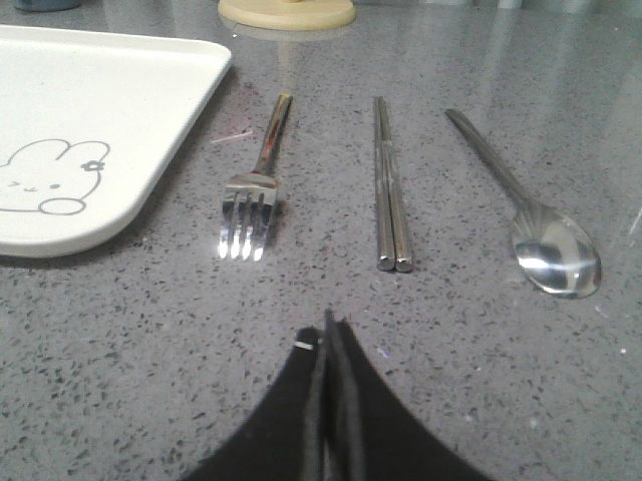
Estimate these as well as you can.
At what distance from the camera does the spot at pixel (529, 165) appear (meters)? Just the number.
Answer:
0.288
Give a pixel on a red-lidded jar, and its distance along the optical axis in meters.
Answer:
can't see any red-lidded jar
